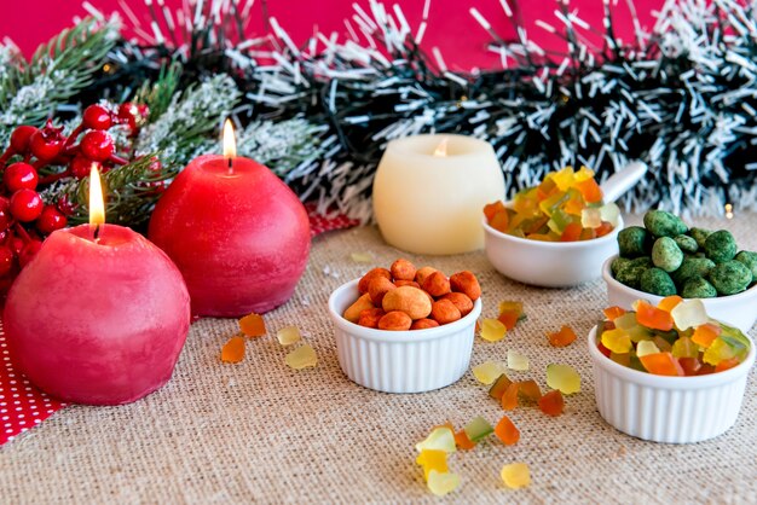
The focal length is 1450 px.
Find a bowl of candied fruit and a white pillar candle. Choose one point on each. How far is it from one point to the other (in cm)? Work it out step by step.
Bowl of candied fruit: at (669, 370), depth: about 58.7 cm
White pillar candle: at (435, 192), depth: about 78.9 cm
Gap across the image: about 11.8 cm
Depth gap = 78.9 - 58.7 = 20.2 cm
Distance = sqrt(gap across the image^2 + depth gap^2) = sqrt(11.8^2 + 20.2^2) = 23.4 cm
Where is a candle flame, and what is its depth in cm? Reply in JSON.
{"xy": [96, 198], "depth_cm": 62.3}
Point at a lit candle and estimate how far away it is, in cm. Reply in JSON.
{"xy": [233, 233], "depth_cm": 68.9}
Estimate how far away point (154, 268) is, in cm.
62.2
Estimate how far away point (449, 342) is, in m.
0.639
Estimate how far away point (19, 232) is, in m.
0.684
